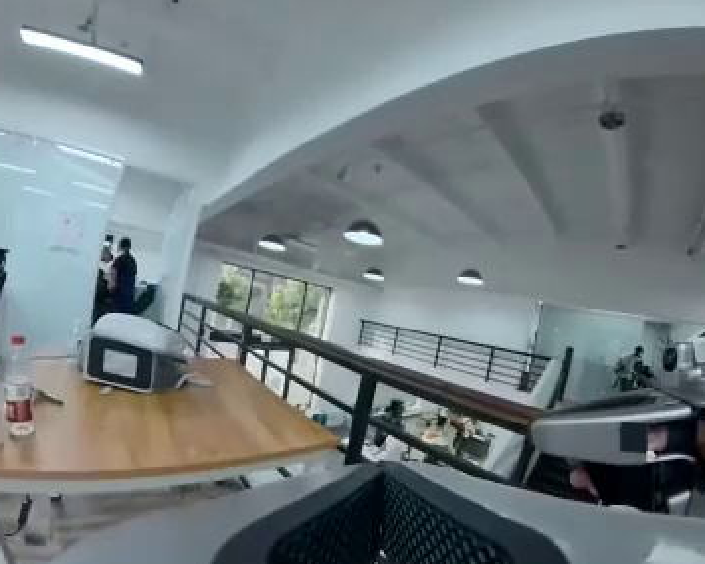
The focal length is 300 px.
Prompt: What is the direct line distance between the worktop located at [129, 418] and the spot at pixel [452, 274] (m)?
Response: 6.821 meters.

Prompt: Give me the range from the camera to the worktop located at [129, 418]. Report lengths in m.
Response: 0.712 meters.

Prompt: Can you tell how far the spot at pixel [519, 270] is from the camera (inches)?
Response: 231.0 inches.

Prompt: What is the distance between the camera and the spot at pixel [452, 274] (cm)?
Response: 680.9 centimeters.

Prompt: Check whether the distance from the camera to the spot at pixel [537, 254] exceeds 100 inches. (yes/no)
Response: Yes.

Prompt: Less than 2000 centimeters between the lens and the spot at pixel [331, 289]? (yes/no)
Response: Yes.

